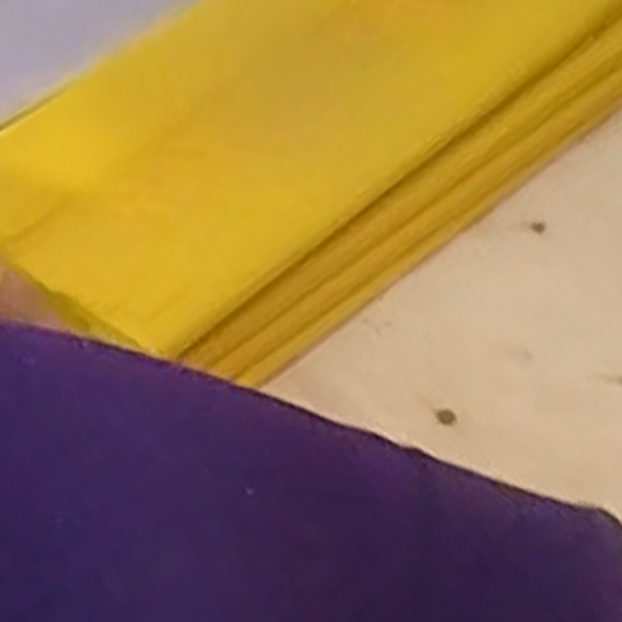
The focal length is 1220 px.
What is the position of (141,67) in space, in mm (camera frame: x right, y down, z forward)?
(-73, -104, 530)

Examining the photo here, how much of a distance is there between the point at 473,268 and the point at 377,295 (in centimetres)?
4.4

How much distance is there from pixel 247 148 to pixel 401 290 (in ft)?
0.286

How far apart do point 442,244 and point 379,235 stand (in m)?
0.033

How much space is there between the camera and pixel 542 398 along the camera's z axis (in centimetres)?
47.4

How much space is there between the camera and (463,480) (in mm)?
285

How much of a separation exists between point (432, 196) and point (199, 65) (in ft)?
0.383

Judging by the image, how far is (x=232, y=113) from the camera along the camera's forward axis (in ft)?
1.717

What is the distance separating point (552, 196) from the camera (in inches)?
21.17

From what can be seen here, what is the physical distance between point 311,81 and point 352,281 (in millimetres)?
101

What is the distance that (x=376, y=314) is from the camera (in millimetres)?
494

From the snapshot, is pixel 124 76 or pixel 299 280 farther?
pixel 124 76

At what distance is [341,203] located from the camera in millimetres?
495

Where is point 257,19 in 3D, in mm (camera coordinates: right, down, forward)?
(-24, -130, 556)

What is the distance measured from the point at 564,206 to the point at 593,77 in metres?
0.072

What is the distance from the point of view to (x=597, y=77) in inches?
22.42

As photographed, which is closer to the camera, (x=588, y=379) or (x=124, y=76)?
(x=588, y=379)

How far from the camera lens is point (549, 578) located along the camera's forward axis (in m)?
0.286

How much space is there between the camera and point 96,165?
0.497 meters

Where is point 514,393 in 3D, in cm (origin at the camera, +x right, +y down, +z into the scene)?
(7.9, 3.2, 47.4)

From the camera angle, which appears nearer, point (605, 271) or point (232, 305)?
point (232, 305)
